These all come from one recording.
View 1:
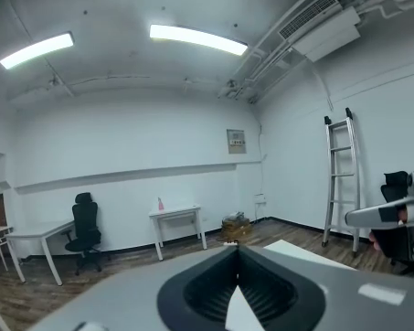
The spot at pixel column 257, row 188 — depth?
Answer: 2.78 m
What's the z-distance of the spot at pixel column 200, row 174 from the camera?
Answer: 2.55 m
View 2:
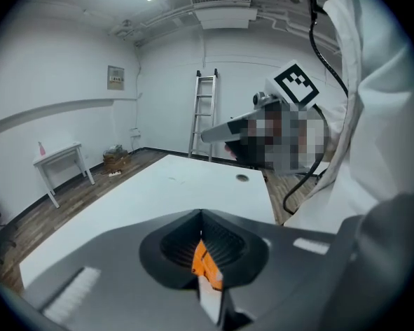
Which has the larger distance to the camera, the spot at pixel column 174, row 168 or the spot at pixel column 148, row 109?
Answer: The spot at pixel column 148, row 109
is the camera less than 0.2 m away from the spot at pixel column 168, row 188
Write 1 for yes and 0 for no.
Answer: 0
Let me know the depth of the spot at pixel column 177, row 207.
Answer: 0.31 m
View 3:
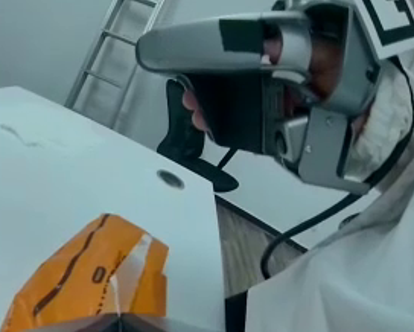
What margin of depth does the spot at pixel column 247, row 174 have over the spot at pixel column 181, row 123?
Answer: 0.58 m
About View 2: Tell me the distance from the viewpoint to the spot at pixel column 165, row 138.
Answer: 2.27 m
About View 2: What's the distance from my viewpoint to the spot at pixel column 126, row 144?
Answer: 2.08 m
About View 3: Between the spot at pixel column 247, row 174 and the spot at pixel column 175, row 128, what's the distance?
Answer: 0.90 m
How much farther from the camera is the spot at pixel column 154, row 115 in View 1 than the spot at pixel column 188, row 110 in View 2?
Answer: 0.47 m
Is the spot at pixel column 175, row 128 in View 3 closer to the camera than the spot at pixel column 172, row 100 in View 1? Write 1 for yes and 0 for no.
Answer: 1
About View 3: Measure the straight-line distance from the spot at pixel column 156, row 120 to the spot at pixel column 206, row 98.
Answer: 1.90 m
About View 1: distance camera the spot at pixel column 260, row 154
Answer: 2.90 m
